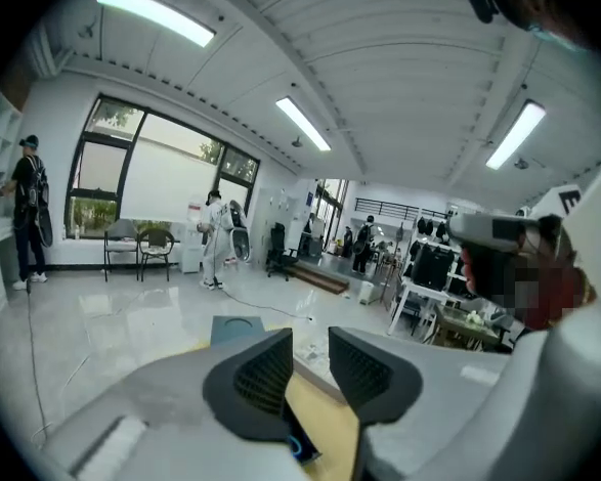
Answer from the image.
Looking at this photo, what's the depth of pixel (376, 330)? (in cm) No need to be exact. 180 centimeters.
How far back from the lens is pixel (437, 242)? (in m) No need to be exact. 1.98 meters.
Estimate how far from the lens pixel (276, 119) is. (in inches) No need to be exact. 89 inches.
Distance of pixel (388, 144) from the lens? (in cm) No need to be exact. 215 centimeters.
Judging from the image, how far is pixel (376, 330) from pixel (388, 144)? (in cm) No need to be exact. 291 centimeters.
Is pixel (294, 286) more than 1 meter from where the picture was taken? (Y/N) Y.
